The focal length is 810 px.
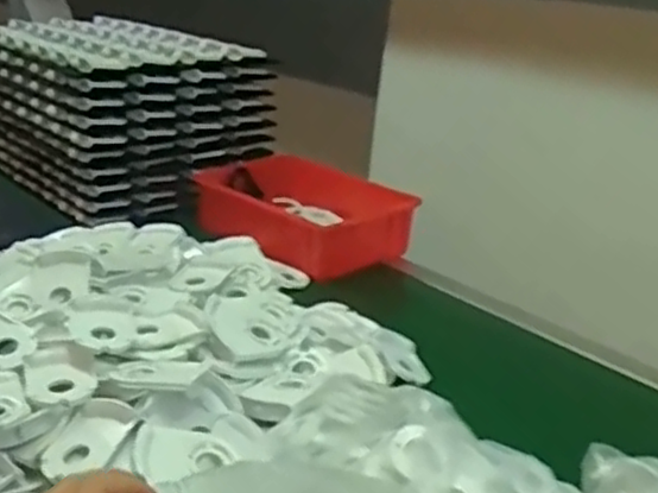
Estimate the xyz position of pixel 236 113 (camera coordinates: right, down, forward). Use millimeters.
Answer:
(-162, -224, 1391)

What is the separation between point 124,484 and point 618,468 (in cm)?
41.2

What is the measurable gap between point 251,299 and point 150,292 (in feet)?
0.36

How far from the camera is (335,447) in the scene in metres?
0.62

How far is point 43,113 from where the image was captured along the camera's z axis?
1.25 m

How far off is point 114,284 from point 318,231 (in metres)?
0.38

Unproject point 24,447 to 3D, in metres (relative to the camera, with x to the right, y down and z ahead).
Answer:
(-0.247, 0.163, 0.622)

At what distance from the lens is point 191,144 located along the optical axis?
1352mm

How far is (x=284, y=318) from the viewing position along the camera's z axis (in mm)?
858

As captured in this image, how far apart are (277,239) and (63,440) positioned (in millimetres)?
606

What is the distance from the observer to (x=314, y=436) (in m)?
0.65

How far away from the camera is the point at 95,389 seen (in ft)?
2.11

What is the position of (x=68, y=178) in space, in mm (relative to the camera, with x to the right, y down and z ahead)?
(-421, -108, 1266)

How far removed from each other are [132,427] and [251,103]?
2.881 feet

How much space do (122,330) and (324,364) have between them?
0.681ft

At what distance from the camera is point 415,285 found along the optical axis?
124.6cm

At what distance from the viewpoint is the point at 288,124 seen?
4.872 ft

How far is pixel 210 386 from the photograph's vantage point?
0.67 m
